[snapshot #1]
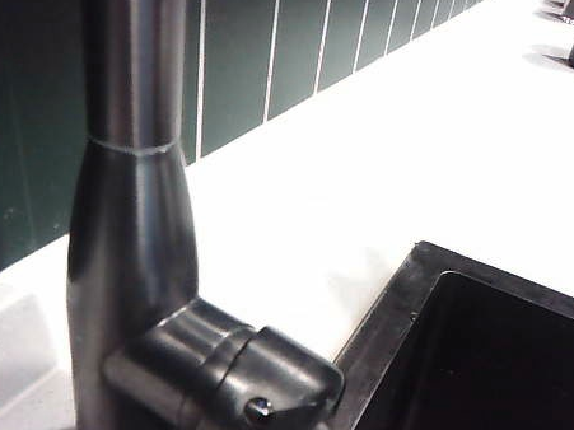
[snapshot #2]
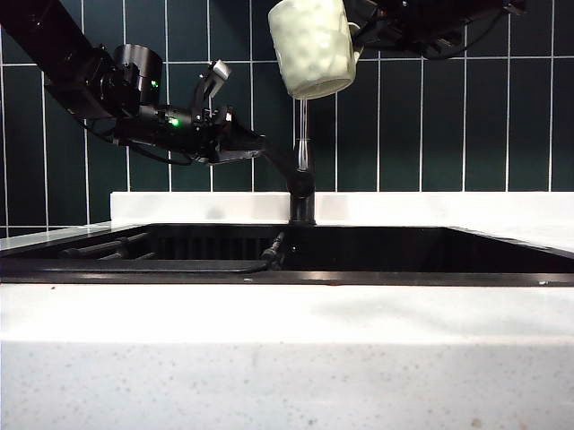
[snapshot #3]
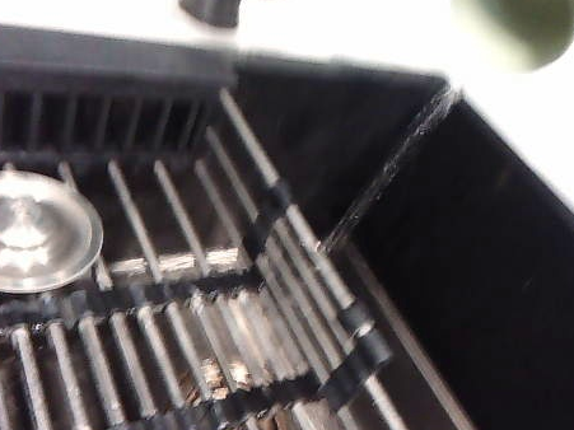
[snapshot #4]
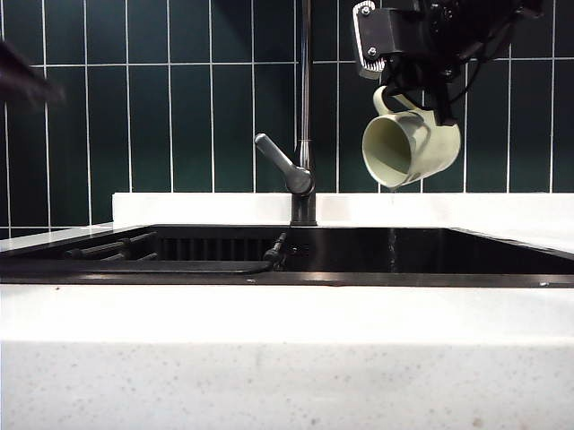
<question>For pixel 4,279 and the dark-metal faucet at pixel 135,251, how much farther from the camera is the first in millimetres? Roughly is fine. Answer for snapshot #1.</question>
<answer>71 millimeters</answer>
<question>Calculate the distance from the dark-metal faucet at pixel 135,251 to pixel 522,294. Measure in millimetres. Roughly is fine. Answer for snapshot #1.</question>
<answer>273 millimeters</answer>
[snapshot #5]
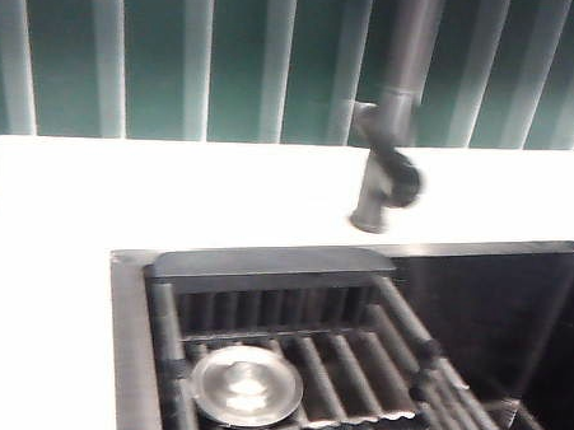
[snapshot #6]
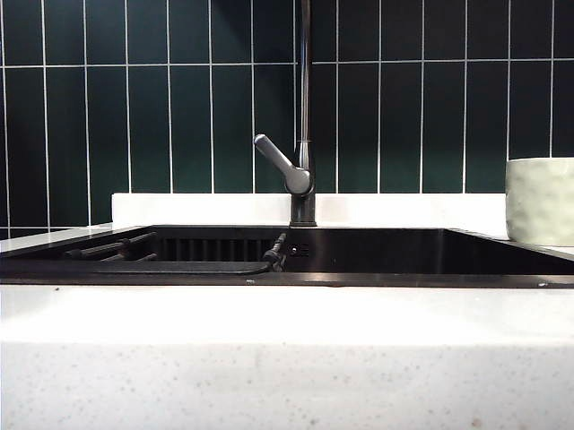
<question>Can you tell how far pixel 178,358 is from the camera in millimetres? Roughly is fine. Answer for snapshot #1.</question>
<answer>168 millimeters</answer>
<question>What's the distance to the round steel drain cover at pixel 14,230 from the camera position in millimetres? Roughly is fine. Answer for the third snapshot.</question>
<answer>308 millimeters</answer>
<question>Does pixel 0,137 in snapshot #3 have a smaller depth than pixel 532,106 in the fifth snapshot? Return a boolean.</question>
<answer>true</answer>
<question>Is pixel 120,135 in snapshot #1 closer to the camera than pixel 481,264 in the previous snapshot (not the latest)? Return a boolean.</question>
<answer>true</answer>
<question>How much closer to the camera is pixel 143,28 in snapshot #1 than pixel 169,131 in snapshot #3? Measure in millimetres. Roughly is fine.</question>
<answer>267 millimeters</answer>
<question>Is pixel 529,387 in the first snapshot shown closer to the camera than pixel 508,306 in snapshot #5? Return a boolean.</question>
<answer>true</answer>
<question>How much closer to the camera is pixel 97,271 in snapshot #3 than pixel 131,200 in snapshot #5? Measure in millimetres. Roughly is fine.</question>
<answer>242 millimeters</answer>
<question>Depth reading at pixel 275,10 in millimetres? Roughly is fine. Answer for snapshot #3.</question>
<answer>513 millimeters</answer>
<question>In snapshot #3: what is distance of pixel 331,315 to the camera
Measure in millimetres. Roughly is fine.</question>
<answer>314 millimeters</answer>
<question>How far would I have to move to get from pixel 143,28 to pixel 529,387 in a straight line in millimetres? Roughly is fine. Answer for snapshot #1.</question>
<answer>338 millimeters</answer>
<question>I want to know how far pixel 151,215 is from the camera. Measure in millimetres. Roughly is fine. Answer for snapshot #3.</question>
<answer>398 millimeters</answer>
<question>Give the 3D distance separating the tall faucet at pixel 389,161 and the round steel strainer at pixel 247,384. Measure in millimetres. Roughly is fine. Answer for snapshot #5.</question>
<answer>217 millimeters</answer>
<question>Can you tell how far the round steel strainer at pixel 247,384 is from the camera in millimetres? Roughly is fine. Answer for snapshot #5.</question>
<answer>434 millimeters</answer>
